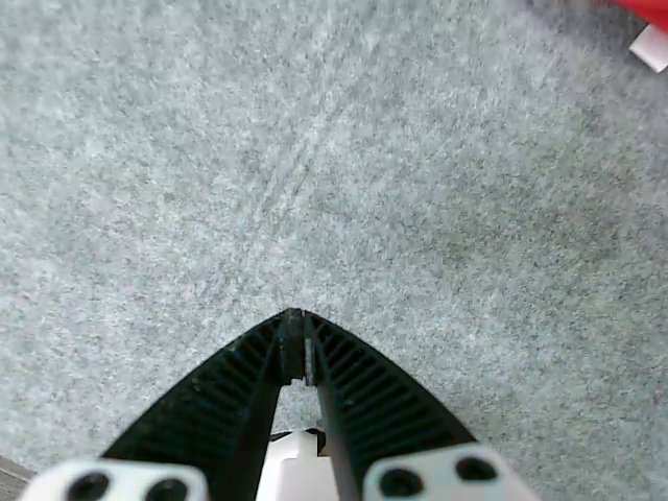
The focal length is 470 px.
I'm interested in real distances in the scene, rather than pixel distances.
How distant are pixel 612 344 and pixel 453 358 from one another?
6.6cm

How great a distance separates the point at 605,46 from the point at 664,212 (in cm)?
6.8

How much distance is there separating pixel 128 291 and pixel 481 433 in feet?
0.55

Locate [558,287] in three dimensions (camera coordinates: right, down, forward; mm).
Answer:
(96, 17, 193)

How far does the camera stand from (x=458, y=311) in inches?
7.75

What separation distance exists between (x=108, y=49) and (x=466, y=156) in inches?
5.31

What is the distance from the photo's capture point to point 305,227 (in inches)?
7.38

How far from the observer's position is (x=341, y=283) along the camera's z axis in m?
0.19

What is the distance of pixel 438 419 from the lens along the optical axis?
0.09m

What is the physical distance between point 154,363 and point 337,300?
0.281 feet

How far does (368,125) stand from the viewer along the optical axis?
0.573 feet

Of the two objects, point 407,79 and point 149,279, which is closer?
point 407,79

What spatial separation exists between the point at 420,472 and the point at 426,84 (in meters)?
0.14

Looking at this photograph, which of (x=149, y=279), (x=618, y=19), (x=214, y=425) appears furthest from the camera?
(x=149, y=279)

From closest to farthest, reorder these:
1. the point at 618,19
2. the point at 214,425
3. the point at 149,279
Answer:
the point at 214,425 → the point at 618,19 → the point at 149,279

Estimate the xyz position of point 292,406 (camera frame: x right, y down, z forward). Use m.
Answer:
(-0.013, 0.071, 0.209)

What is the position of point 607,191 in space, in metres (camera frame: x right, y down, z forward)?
(0.109, -0.021, 0.182)

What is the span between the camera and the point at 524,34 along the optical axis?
165mm

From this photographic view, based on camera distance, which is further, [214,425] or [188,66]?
[188,66]

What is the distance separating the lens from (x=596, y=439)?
0.706 ft

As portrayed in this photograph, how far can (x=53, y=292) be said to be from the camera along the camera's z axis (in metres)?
0.20

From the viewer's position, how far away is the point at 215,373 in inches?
4.04

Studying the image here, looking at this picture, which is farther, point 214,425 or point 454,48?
point 454,48
